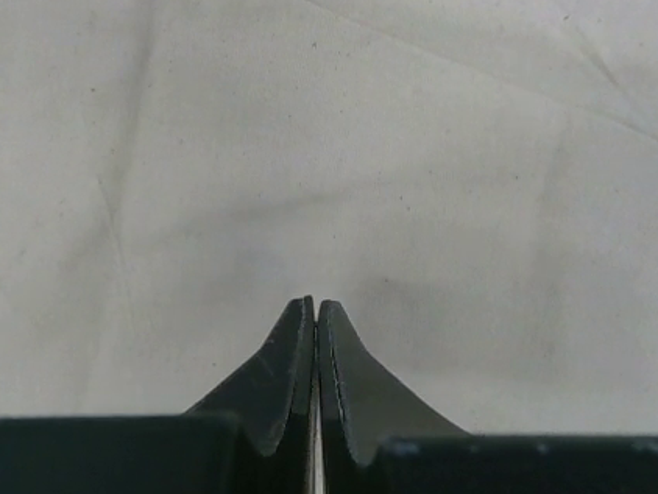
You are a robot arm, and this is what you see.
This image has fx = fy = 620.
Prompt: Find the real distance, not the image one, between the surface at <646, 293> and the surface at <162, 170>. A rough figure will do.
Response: About 14cm

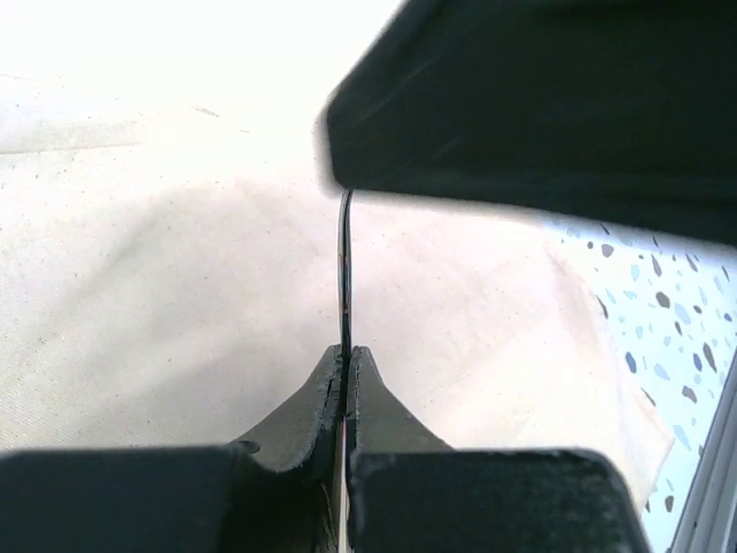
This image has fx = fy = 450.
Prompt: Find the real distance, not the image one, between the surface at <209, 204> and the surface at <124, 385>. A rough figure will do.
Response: About 8cm

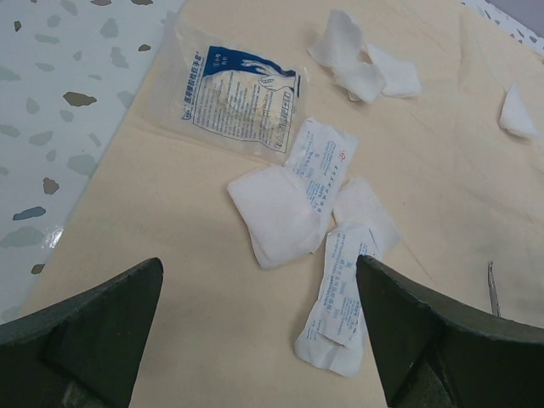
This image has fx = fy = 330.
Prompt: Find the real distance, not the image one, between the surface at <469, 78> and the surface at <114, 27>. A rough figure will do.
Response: About 40cm

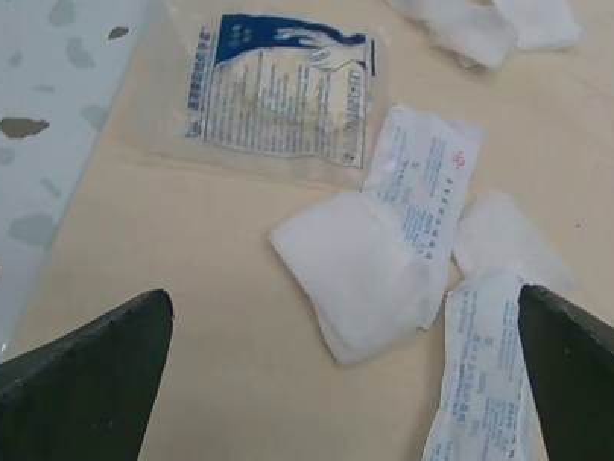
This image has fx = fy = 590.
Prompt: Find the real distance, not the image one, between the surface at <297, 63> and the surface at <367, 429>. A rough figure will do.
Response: About 17cm

